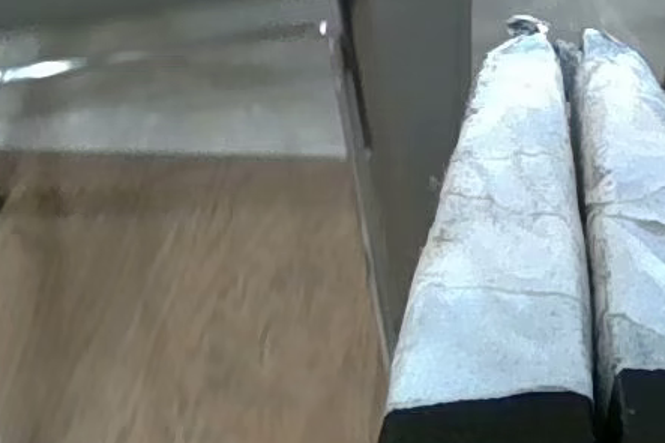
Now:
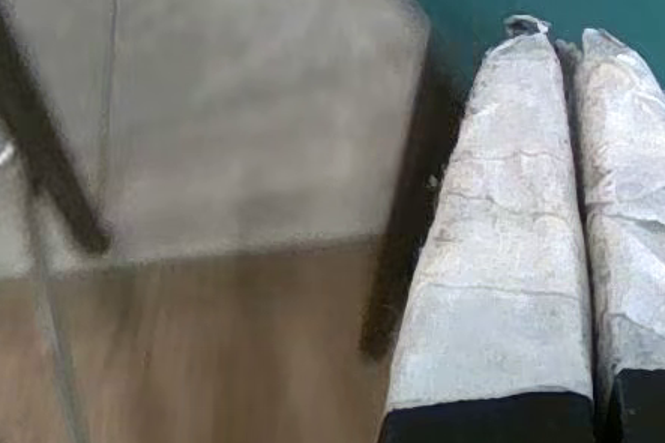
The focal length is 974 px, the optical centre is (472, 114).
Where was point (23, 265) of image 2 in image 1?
[332, 147]
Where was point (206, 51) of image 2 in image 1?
[494, 6]
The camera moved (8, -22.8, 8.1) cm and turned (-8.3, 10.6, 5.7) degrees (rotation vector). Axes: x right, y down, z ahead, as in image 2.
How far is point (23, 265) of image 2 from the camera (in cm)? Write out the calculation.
Same point in image 1: (332, 147)
Lens distortion: small
Corrected for the turn = (332, 147) rotated by (8.3, -10.6, -5.7) degrees = (137, 27)
Parallax in y = 27 - 265 = -238 px
Pixels from centre = 27 - 114 = -87 px
Depth = (focal length * move down - pixels from centre * move ahead) / parallax = (974 * (-22.8) - (-87) * 8.1) / (-238) = (-22207.2 - (-704.7)) / (-238) = -21502.5 / (-238) = 90.3 cm
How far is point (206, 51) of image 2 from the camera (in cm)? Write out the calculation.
Same point in image 1: (494, 6)
Lens distortion: small
Corrected for the turn = (494, 6) rotated by (8.3, -10.6, -5.7) degrees = (292, -136)
Parallax in y = -136 - 51 = -187 px
Pixels from centre = -136 - 114 = -250 px
Depth = (focal length * move down - pixels from centre * move ahead) / parallax = (974 * (-22.8) - (-250) * 8.1) / (-187) = (-22207.2 - (-2025)) / (-187) = -20182.2 / (-187) = 107.9 cm
